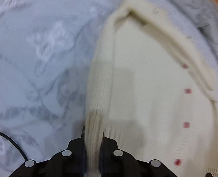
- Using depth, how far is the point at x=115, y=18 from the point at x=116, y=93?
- 14.1 cm
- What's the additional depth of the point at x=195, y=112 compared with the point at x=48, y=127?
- 11.2 cm
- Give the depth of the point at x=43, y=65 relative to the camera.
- 14.5 cm
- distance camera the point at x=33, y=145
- 11.0 cm
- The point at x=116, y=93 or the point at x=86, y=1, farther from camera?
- the point at x=86, y=1
